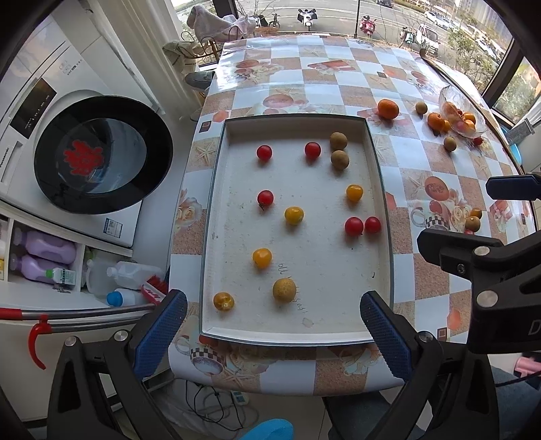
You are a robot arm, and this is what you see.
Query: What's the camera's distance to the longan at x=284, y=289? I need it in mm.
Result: about 209 millimetres
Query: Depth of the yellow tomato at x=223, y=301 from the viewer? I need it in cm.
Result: about 22.0 centimetres
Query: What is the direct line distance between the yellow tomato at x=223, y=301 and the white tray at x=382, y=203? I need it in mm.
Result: about 216 millimetres
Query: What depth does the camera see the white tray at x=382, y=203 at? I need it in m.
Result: about 0.221 metres
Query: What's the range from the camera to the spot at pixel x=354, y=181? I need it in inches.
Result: about 10.2 inches
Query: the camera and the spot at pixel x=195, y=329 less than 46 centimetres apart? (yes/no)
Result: yes
